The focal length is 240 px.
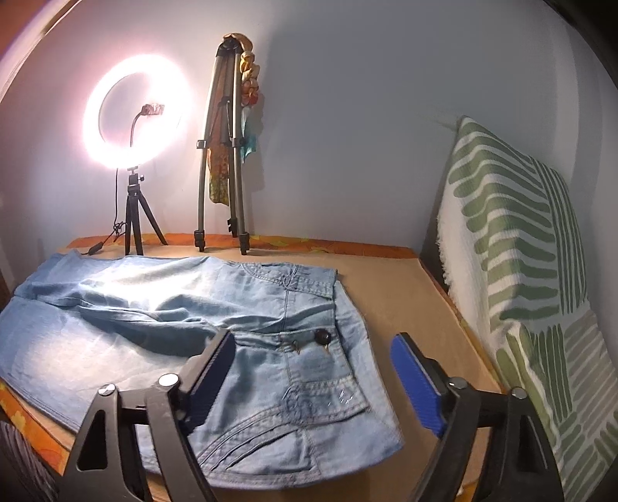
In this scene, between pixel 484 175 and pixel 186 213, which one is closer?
pixel 484 175

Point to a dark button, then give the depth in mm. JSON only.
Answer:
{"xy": [323, 337], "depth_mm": 294}

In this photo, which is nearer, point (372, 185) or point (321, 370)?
point (321, 370)

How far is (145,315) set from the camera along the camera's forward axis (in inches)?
10.23

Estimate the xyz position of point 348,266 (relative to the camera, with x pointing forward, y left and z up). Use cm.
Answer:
(49.2, -8.2, -0.3)

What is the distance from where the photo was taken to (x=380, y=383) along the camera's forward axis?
221mm

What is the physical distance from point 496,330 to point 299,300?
349mm

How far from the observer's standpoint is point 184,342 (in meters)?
0.26

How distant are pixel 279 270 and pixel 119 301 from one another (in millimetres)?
284

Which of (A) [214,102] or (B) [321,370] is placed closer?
(B) [321,370]

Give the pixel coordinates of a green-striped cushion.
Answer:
(514, 239)

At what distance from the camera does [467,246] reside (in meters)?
0.41

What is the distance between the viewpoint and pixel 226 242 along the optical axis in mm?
530

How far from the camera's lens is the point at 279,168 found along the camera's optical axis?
1.630ft

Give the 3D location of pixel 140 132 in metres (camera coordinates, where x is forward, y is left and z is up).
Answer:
(0.343, 0.354, 0.277)

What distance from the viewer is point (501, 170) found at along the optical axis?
337 mm

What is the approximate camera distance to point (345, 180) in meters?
0.52

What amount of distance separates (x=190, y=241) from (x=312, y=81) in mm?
466

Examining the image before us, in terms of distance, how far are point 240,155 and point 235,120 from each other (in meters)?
0.07
